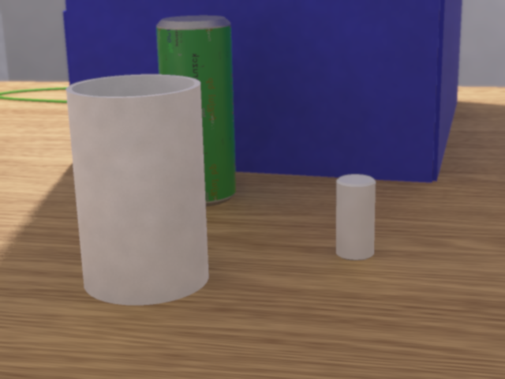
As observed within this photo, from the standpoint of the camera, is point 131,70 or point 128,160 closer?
point 128,160

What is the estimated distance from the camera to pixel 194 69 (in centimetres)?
56.5

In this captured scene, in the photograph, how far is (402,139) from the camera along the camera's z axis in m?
0.64

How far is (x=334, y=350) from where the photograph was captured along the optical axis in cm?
38.7

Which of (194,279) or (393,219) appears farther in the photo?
(393,219)

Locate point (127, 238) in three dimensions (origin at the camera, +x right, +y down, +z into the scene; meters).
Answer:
(-0.066, 0.026, 0.429)

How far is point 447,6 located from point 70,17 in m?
0.31

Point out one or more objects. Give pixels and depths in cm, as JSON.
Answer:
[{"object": "cylinder", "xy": [355, 217], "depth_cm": 48.3}]

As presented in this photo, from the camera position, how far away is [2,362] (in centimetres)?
38.3

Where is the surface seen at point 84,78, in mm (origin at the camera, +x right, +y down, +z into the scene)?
(-145, -95, 702)

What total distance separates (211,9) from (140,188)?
274mm

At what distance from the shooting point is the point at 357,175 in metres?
0.50

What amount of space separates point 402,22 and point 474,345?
0.990ft

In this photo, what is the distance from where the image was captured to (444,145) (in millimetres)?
729

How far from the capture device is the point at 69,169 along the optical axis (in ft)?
2.32

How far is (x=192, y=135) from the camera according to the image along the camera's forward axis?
1.417 ft

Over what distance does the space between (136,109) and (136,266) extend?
0.278 ft
